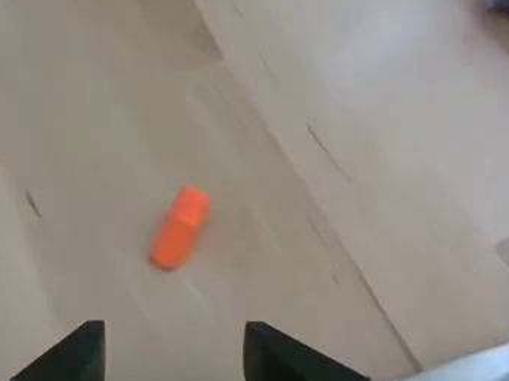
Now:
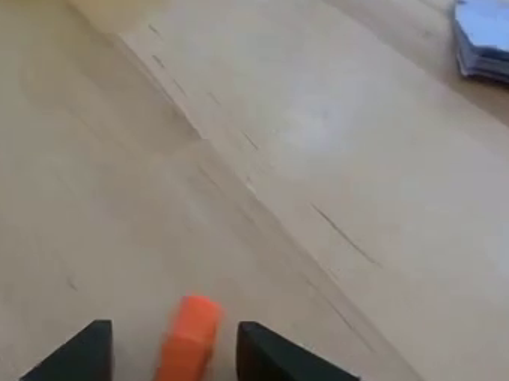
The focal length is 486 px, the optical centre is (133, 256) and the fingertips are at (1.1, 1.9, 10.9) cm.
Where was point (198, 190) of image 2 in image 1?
[210, 104]
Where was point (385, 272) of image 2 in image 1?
[355, 186]
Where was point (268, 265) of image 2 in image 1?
[257, 171]
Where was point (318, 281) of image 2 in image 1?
[296, 189]
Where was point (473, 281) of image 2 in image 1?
[428, 199]
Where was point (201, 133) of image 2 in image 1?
[222, 51]
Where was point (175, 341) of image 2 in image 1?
[172, 221]
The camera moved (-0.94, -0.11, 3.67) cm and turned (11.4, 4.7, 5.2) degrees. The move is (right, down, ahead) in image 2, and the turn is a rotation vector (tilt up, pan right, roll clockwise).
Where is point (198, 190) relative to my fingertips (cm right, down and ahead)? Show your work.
Same point in image 1: (210, 104)
Lens distortion: small
Corrected for the turn = (210, 104) rotated by (-11.4, -4.7, -5.2) degrees = (158, 202)
Disparity in x = 158 - 198 = -40 px
Pixels from centre = 158 - 133 = 25 px
Depth = (focal length * move right - pixels from centre * move ahead) / disparity = (486 * (-0.94) - 25 * 3.67) / (-40) = (-456.84 - 91.75) / (-40) = -548.59 / (-40) = 13.7 cm
Right of the camera = (x - centre x) * depth / focal length = (198 - 133) * 13.7 / 486 = 1.8 cm
Down from the camera = (y - centre y) * depth / focal length = (190 - 256) * 13.7 / 486 = -1.9 cm
Offset = (right, down, depth) - fingertips = (1.8, -1.9, 13.7) - (1.1, 1.9, 10.9) = (0.7, -3.8, 2.8) cm
Between the fingers? no
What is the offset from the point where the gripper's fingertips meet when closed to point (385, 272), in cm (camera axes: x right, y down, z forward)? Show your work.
Same point in image 1: (355, 186)
Lens distortion: small
Corrected for the turn = (355, 186) rotated by (-11.4, -4.7, -5.2) degrees = (303, 267)
Disparity in x = 303 - 385 = -82 px
Pixels from centre = 303 - 133 = 170 px
Depth = (focal length * move right - pixels from centre * move ahead) / disparity = (486 * (-0.94) - 170 * 3.67) / (-82) = (-456.84 - 623.9) / (-82) = -1080.74 / (-82) = 13.2 cm
Right of the camera = (x - centre x) * depth / focal length = (385 - 133) * 13.2 / 486 = 6.8 cm
Down from the camera = (y - centre y) * depth / focal length = (272 - 256) * 13.2 / 486 = 0.4 cm
Offset = (right, down, depth) - fingertips = (6.8, 0.4, 13.2) - (1.1, 1.9, 10.9) = (5.7, -1.5, 2.3) cm
Between the fingers? no
